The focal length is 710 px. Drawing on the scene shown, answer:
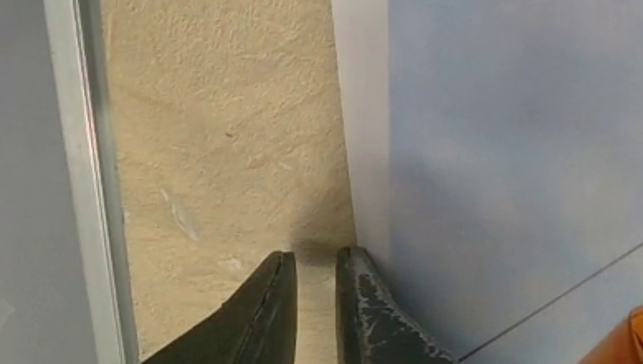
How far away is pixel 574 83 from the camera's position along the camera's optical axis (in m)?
0.118

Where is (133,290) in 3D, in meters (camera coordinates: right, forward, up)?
(-0.046, 0.179, -0.026)

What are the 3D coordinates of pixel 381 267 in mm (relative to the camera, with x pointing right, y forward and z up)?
(12, 148, -17)

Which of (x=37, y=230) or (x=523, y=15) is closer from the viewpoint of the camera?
(x=523, y=15)

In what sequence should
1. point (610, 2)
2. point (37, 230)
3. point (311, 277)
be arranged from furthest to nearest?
point (37, 230), point (311, 277), point (610, 2)

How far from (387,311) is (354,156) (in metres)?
0.040

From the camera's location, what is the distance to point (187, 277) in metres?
0.170

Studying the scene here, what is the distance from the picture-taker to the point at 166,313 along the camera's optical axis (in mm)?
178

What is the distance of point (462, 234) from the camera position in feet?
0.455

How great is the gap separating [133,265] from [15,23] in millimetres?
68

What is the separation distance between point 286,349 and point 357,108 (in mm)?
46

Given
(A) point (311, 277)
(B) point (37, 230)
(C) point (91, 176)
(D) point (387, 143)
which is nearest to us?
(D) point (387, 143)

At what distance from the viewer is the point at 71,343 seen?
0.234 m

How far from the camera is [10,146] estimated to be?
194mm

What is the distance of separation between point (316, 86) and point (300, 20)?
0.043ft

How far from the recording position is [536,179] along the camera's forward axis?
0.129 meters

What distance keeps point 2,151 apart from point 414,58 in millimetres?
124

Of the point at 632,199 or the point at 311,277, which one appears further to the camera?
the point at 311,277

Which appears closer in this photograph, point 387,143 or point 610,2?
point 610,2

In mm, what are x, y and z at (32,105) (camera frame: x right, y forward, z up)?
(-77, 192, 21)

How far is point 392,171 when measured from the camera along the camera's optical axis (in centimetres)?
13.7

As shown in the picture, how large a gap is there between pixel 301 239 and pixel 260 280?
3.0 cm

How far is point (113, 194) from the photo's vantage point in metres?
0.176
